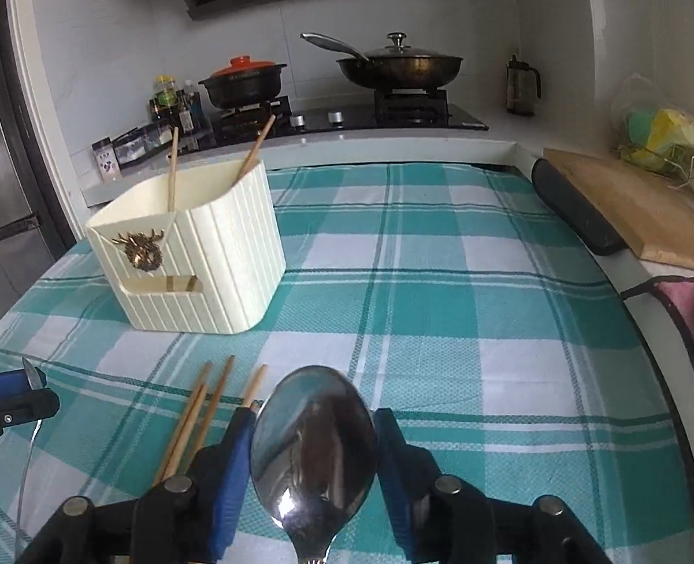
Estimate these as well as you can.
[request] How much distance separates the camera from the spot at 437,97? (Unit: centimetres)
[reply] 77.4 cm
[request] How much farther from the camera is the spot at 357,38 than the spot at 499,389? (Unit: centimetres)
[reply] 74.4 cm
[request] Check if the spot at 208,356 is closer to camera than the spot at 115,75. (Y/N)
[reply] Y
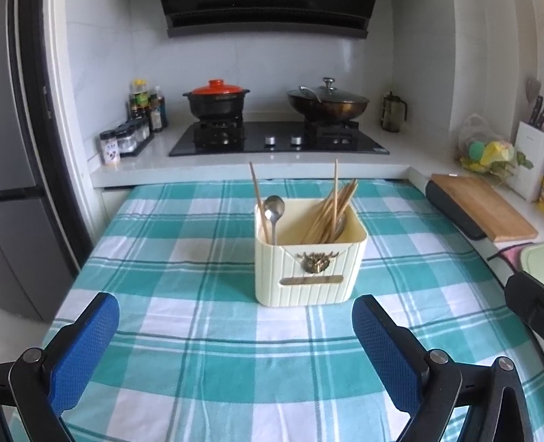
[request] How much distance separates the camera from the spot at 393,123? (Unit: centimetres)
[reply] 120.1 cm
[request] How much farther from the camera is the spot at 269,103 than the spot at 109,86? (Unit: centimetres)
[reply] 41.2 cm
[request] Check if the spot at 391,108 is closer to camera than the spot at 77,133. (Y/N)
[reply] N
